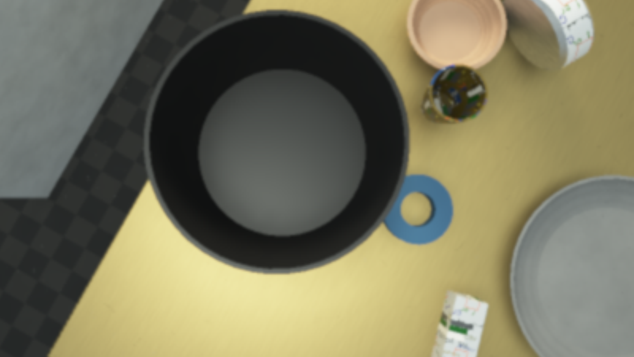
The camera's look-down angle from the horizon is 88°.
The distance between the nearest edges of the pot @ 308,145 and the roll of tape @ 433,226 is 1.6 centimeters.
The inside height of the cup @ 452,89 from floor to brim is 7.3 centimeters.
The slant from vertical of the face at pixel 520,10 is 0°.
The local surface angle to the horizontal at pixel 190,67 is 88°.
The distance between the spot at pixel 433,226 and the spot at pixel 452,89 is 12.8 centimeters.
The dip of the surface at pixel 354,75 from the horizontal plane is 81°.
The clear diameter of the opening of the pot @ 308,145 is 19.1 centimeters.
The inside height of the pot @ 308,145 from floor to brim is 11.6 centimeters.
